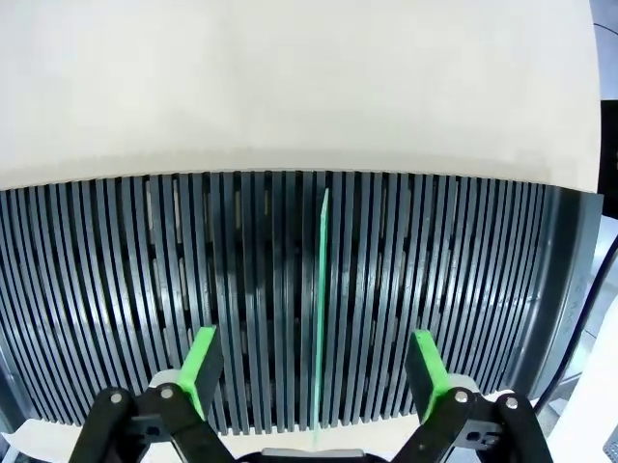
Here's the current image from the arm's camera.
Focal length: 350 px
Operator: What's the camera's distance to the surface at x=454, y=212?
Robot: The surface at x=454, y=212 sits about 19.8 cm away.
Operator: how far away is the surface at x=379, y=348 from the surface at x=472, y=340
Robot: 7.5 cm
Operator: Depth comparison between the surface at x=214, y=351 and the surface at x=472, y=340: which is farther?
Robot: The surface at x=472, y=340, by depth.
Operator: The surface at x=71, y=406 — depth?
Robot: Looks like 19.0 cm.
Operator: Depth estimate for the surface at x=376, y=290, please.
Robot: 20.5 cm or so.
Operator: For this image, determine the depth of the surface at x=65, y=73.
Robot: Roughly 15.4 cm from the viewpoint.
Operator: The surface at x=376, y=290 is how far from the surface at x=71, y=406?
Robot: I get 23.4 cm.
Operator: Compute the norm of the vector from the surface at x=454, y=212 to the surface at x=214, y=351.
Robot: About 15.7 cm apart.
